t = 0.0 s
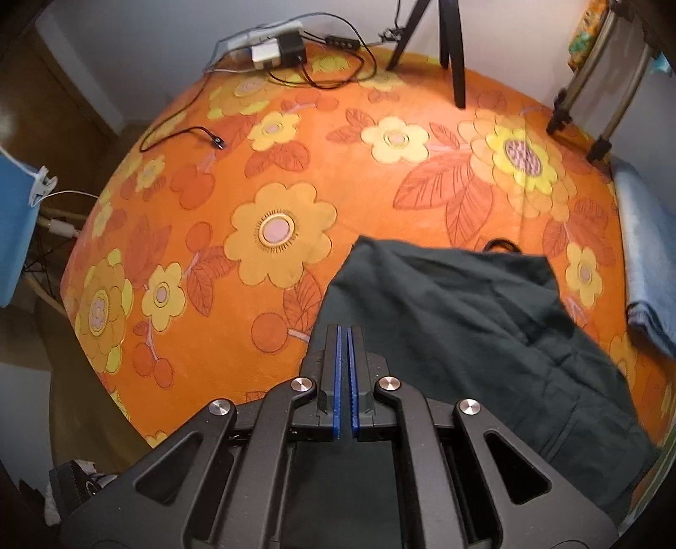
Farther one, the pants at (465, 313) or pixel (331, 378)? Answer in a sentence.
Measured from the camera, the farther of the pants at (465, 313) and pixel (331, 378) is the pants at (465, 313).
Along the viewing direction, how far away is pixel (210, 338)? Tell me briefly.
The distance from the camera to pixel (210, 338) is 20.7 cm.
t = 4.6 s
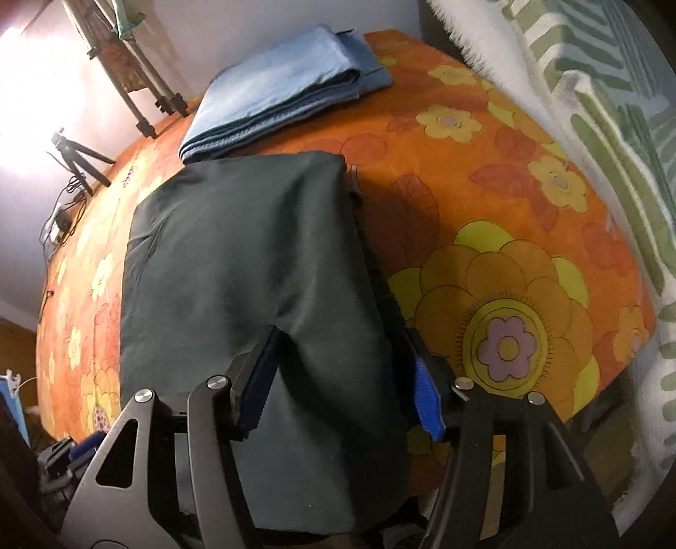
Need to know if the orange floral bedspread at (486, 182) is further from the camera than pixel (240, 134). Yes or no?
no
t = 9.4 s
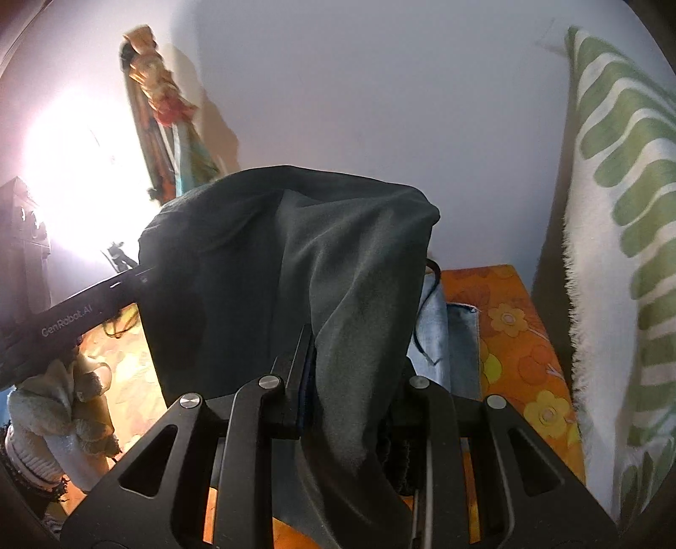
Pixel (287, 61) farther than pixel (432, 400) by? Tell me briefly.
The extra depth of pixel (287, 61) over pixel (432, 400) is 19.4 cm.
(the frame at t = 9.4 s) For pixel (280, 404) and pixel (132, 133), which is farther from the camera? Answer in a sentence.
Of pixel (280, 404) and pixel (132, 133), the one with the larger depth is pixel (132, 133).
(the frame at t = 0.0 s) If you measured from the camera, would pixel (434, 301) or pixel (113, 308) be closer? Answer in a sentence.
Comparing pixel (434, 301) and pixel (113, 308), the smaller distance from the camera belongs to pixel (434, 301).
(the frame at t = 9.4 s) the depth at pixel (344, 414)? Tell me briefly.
Pixel (344, 414) is at a depth of 7.1 cm.
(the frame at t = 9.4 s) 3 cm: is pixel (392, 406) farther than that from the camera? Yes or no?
yes
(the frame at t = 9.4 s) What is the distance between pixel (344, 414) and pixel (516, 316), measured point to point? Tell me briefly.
As the crow flies, pixel (344, 414) to pixel (516, 316) is 35.4 cm.
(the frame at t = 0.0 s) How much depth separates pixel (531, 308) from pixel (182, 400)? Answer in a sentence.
Taking pixel (531, 308) as the reference, pixel (182, 400) is farther away by 3.0 cm.
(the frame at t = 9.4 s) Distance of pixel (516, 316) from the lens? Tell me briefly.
From the lens, pixel (516, 316) is about 31.1 cm away.
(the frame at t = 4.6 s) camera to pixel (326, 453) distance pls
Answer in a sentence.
Relative to the camera, pixel (326, 453) sits at a depth of 9.1 cm.
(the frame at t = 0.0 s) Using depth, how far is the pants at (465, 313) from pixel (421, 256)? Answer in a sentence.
Taking depth into account, the pants at (465, 313) and pixel (421, 256) are 5.4 cm apart.
